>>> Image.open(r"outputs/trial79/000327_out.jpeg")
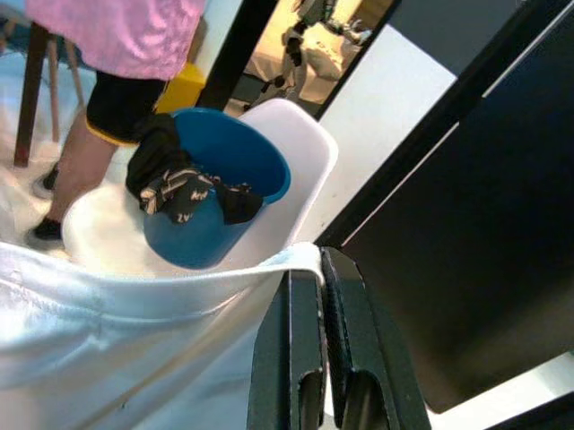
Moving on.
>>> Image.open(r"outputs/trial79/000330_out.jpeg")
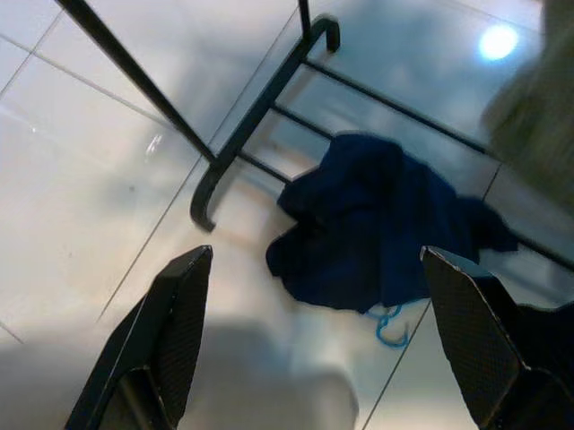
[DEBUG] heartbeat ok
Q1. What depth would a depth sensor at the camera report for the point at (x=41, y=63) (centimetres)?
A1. ~86.1 centimeters

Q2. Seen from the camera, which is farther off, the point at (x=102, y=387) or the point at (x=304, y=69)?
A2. The point at (x=304, y=69)

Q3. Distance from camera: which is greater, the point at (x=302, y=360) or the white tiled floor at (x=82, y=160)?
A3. The white tiled floor at (x=82, y=160)

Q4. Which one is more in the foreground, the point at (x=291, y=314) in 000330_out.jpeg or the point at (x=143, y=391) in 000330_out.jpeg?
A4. The point at (x=143, y=391) in 000330_out.jpeg

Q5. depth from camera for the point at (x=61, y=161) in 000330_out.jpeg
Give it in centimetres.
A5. ~77.2 centimeters

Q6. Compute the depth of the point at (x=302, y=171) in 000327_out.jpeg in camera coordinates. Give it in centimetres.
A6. ~82.4 centimeters

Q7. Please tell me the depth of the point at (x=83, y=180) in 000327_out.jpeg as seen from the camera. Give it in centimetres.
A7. ~86.2 centimeters

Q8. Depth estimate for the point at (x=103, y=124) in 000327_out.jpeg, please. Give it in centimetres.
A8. ~79.1 centimeters

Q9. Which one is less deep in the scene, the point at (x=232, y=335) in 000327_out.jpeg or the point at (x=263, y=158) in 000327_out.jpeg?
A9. The point at (x=232, y=335) in 000327_out.jpeg

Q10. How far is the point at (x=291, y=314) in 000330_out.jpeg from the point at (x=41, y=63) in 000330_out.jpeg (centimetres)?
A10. ~83.5 centimeters

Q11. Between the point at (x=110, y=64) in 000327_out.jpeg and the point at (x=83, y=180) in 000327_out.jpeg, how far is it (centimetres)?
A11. ~30.4 centimeters

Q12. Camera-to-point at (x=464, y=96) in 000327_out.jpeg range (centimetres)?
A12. ~98.8 centimeters

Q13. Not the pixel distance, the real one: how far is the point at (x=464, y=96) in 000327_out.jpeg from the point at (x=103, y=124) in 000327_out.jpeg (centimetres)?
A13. ~91.7 centimeters

